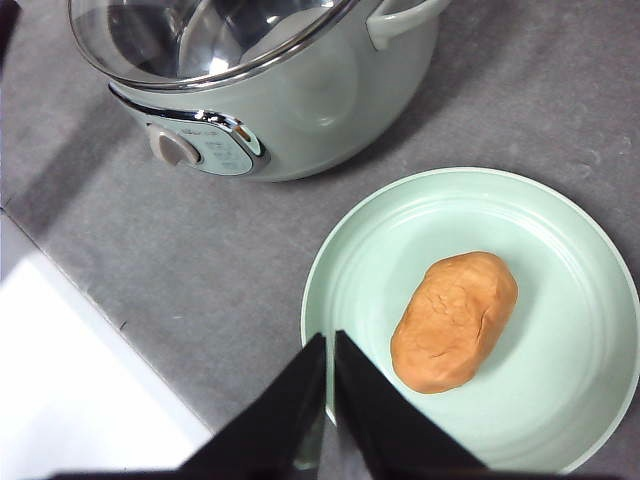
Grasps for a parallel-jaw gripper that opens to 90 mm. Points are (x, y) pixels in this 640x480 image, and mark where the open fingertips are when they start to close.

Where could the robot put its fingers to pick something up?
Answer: [[401, 294], [514, 355]]

